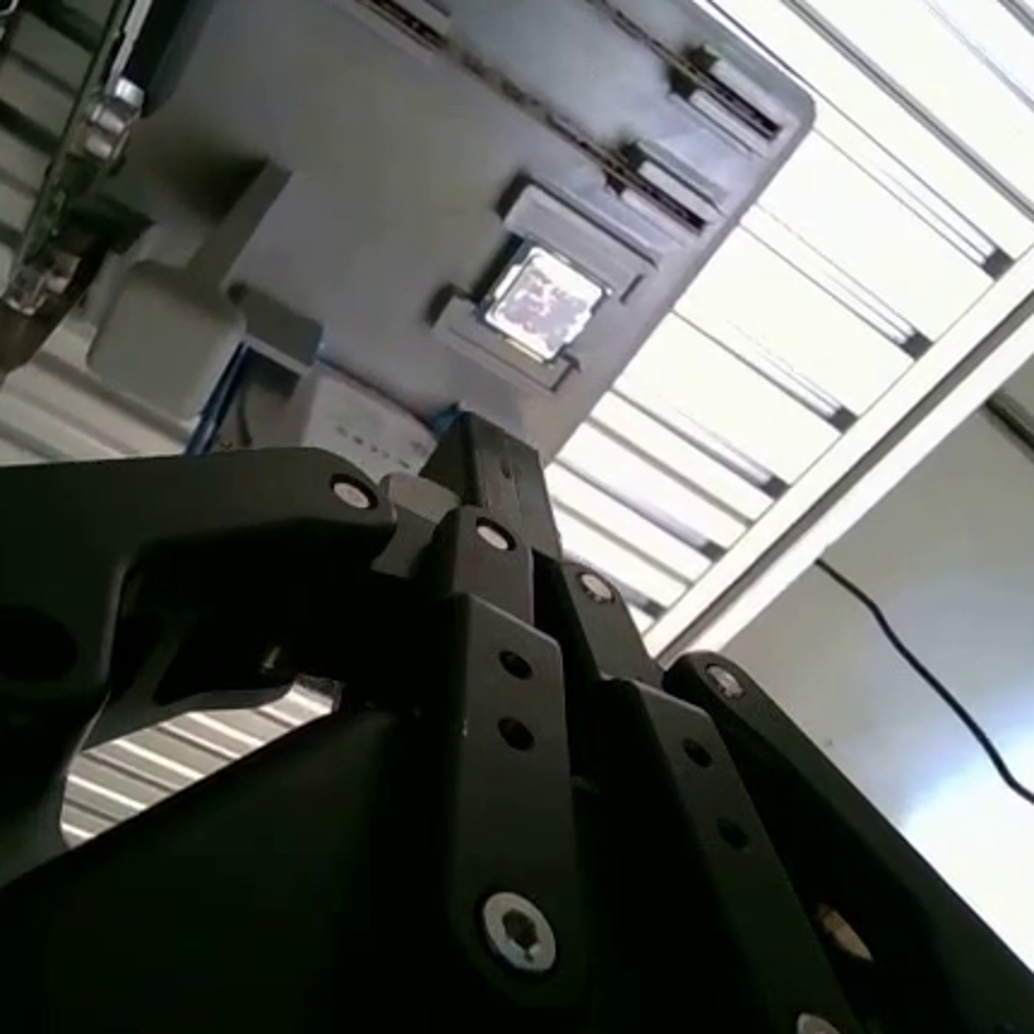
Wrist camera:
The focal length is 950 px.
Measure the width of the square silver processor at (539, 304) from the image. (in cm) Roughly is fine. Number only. 4
